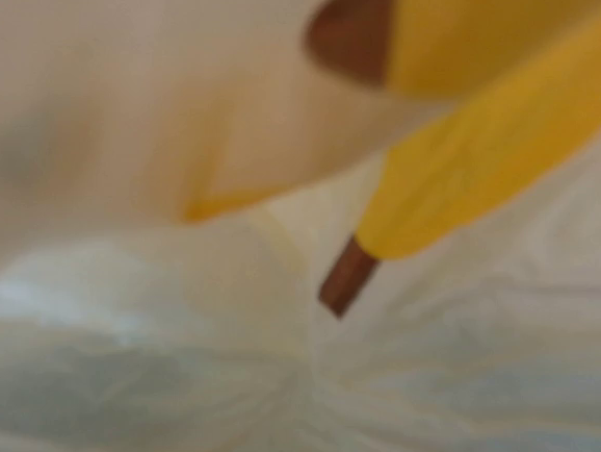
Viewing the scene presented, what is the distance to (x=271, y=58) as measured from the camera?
13.2 centimetres

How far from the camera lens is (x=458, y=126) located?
13.2cm

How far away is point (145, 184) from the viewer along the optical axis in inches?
6.10

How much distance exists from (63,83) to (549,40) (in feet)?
0.509

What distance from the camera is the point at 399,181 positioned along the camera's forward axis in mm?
142

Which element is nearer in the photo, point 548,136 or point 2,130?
point 548,136

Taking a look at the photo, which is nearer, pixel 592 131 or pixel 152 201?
pixel 592 131

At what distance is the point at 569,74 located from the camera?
118 mm

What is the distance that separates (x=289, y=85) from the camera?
0.136m

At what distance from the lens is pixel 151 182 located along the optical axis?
0.154 metres

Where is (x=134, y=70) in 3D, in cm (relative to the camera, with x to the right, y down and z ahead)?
(-5.5, -5.2, 13.5)

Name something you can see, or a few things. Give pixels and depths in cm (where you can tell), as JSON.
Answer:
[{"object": "film", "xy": [179, 367]}, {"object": "yellow fruit", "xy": [491, 148], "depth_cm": 12.9}]

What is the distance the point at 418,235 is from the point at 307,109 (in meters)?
0.061

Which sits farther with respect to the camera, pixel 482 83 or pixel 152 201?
pixel 152 201

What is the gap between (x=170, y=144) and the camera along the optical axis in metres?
0.146

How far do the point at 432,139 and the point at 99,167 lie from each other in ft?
0.396

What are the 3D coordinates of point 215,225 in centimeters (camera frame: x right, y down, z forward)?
(-3.4, 0.0, 16.6)

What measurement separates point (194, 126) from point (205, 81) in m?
0.016
